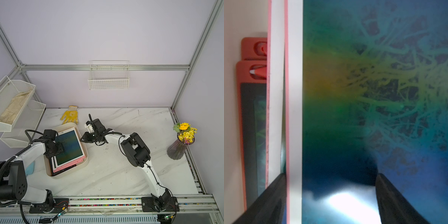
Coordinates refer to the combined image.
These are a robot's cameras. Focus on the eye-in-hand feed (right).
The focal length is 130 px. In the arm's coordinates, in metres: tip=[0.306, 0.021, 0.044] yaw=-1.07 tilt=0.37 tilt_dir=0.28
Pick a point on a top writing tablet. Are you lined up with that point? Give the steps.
Top writing tablet: at (409, 94)
Spot straight below the gripper: (333, 180)
Gap right in the image ≈ 0.052 m
Gap up in the image ≈ 0.059 m
Image right, in the arm's axes = (cos(yaw), sin(yaw)) = (cos(-1.07), sin(-1.07)) = (0.480, -0.877)
Image up, in the arm's axes = (-sin(yaw), cos(yaw)) = (0.877, 0.480)
Move = gap right * image right + gap up * image up = 0.052 * (0.480, -0.877) + 0.059 * (0.877, 0.480) = (0.077, -0.017) m
Target = tip + move = (0.306, 0.021) + (0.077, -0.017) = (0.383, 0.004) m
Length of the move = sqrt(0.077^2 + (-0.017)^2) = 0.079 m
Lined up (within 0.02 m)? 0.079 >= 0.02, so no
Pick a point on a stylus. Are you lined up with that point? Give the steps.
Stylus: at (257, 72)
Spot straight below the gripper: (333, 180)
Gap right in the image ≈ -0.059 m
Gap up in the image ≈ 0.077 m
Image right, in the arm's axes = (cos(yaw), sin(yaw)) = (cos(-1.07), sin(-1.07)) = (0.480, -0.877)
Image up, in the arm's axes = (-sin(yaw), cos(yaw)) = (0.877, 0.480)
Move = gap right * image right + gap up * image up = -0.059 * (0.480, -0.877) + 0.077 * (0.877, 0.480) = (0.039, 0.089) m
Target = tip + move = (0.306, 0.021) + (0.039, 0.089) = (0.345, 0.110) m
Length of the move = sqrt(0.039^2 + 0.089^2) = 0.097 m
Lined up (within 0.02 m)? 0.097 >= 0.02, so no
